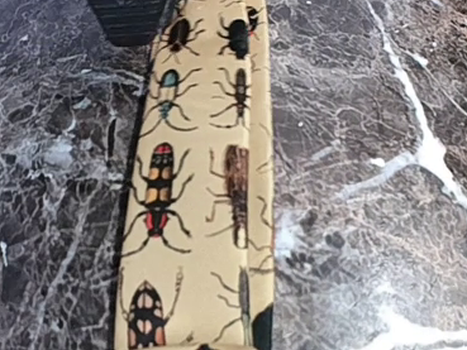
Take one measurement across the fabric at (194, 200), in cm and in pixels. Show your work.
Physical size: about 4.2 cm
Endpoints: (129, 199), (272, 203)
Size in pixels = sqrt((272 - 129)^2 + (203 - 199)^2) = 143 px
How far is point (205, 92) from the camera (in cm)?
14.0
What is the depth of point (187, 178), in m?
0.123
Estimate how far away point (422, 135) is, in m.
0.143
